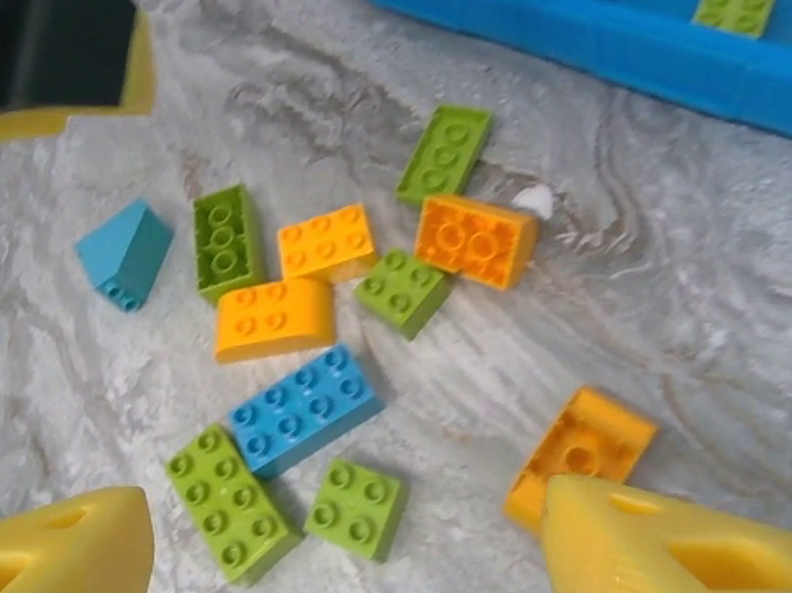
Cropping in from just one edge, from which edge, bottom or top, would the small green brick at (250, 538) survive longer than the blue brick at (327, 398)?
Top.

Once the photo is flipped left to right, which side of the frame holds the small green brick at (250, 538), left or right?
Right.

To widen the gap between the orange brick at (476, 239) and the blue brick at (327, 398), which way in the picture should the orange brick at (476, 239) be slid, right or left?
Right.

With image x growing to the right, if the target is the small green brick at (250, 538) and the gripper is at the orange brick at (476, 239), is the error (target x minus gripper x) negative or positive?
Negative.

